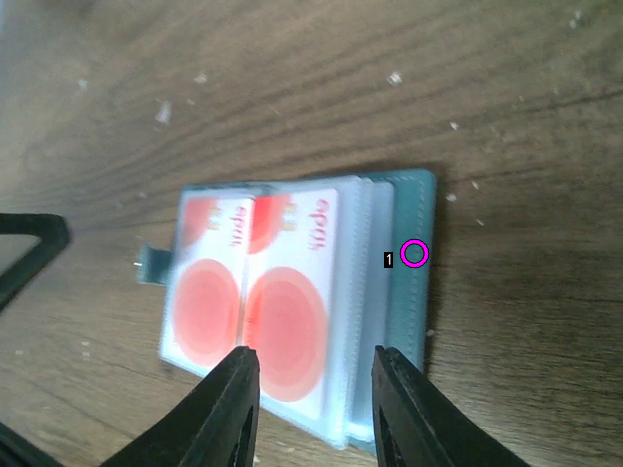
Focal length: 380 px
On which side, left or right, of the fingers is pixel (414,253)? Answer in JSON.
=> {"estimate": "right"}
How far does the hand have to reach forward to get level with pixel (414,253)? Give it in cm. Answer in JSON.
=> {"estimate_cm": 4.6}
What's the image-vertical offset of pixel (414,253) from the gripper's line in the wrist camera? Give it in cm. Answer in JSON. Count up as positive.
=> {"up_cm": 0.9}
